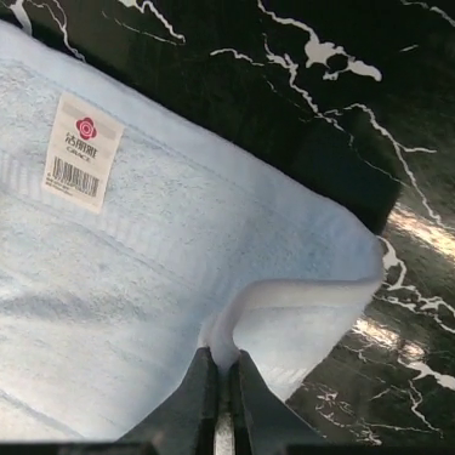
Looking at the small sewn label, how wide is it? about 31mm
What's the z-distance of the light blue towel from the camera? about 280mm
